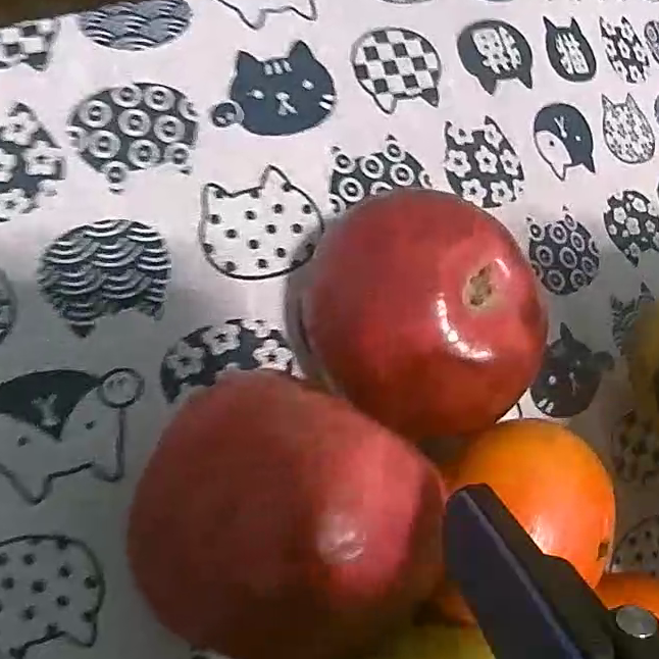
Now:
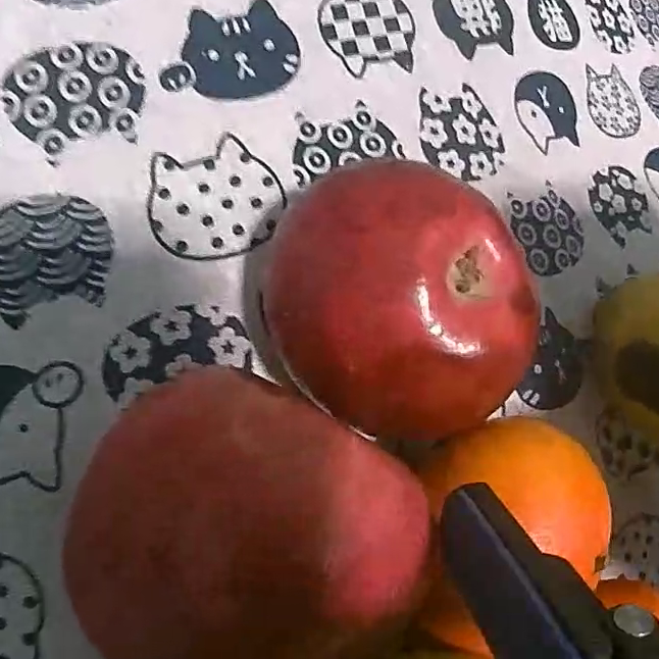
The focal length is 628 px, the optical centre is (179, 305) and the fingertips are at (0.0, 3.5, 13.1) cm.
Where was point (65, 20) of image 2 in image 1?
[125, 62]
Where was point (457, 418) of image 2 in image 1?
[471, 419]
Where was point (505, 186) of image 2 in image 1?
[524, 211]
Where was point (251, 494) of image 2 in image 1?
[288, 488]
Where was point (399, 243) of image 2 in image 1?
[421, 263]
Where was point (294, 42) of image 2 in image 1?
[330, 81]
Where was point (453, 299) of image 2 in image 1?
[468, 312]
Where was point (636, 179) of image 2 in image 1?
[649, 202]
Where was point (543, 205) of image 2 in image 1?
[560, 229]
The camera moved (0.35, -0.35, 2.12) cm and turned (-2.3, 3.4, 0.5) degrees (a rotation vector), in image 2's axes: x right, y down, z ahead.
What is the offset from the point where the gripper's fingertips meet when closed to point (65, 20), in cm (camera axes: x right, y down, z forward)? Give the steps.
Same point in image 1: (125, 62)
Lens distortion: too large to triangulate
Estimated depth ≈ 17.2 cm
Right of the camera ≈ -3.4 cm
Down from the camera ≈ -8.5 cm
Offset = (right, down, depth) - fingertips = (-3.4, -8.5, 17.2) - (0.0, 3.5, 13.1) = (-3.4, -12.0, 4.1) cm
Would closing now pinch that exact spot? no
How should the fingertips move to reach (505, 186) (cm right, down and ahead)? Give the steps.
Same point in image 1: (524, 211)
Lens distortion: too large to triangulate
Estimated depth ≈ 20.6 cm
Right of the camera ≈ 12.0 cm
Down from the camera ≈ -4.4 cm
Offset = (right, down, depth) - fingertips = (12.0, -4.4, 20.6) - (0.0, 3.5, 13.1) = (12.0, -7.9, 7.5) cm
Would closing now pinch that exact spot? no
